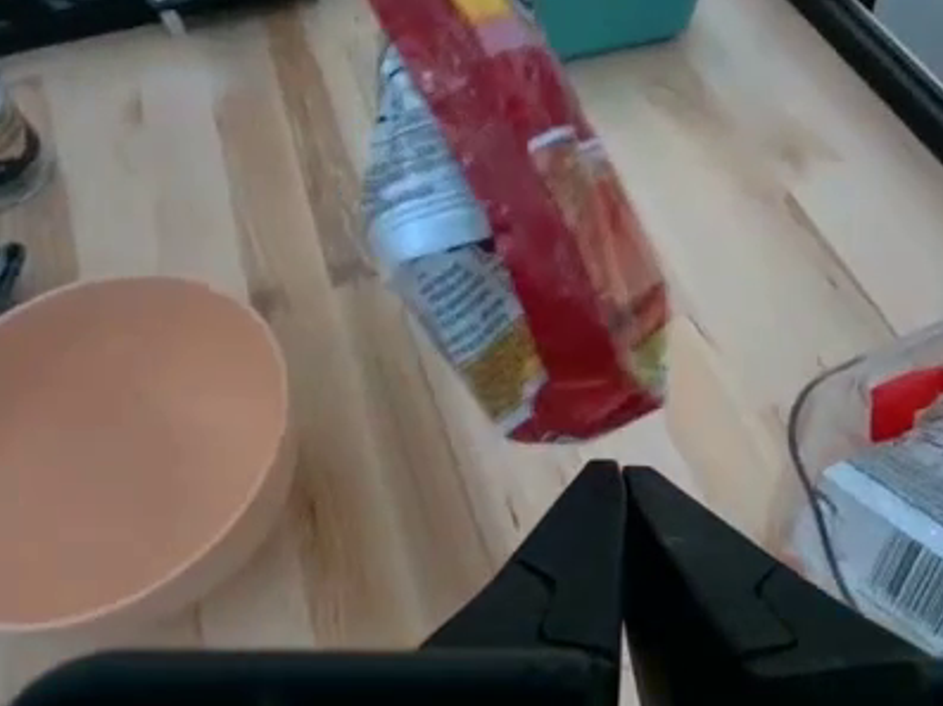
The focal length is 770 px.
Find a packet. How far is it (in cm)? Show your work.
Position in the image: (507, 241)
Edges: (370, 221), (603, 155)
Apparent size = sqrt((603 - 370)^2 + (221 - 155)^2) = 242 px
Physical size: about 4.2 cm
Distance = focal length * physical size / apparent size = 770 * 4.2 / 242 = 13.4 cm
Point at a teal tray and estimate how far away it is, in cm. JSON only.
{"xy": [616, 1], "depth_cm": 48.3}
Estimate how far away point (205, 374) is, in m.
0.345
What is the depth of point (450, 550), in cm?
33.5
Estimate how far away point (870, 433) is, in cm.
29.3
